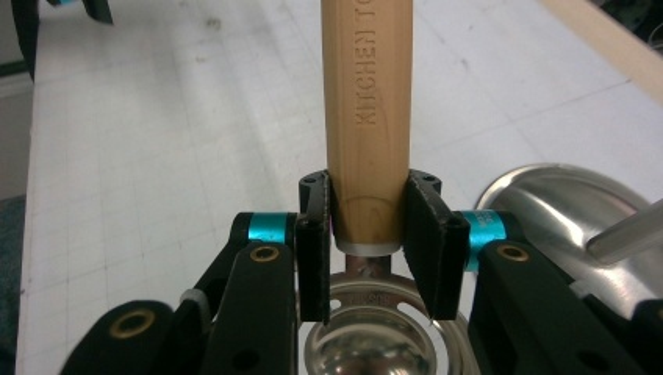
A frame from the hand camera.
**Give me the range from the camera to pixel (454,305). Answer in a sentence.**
Measured from the camera, pixel (454,305) is 0.076 metres away.

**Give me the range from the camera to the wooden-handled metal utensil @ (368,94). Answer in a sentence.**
Measured from the camera, the wooden-handled metal utensil @ (368,94) is 0.089 metres away.

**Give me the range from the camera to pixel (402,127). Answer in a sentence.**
Measured from the camera, pixel (402,127) is 0.093 metres away.

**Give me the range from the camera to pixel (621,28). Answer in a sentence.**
Measured from the camera, pixel (621,28) is 0.339 metres away.

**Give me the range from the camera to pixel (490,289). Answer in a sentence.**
Measured from the camera, pixel (490,289) is 0.063 metres away.

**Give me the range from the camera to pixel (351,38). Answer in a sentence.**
Measured from the camera, pixel (351,38) is 0.086 metres away.

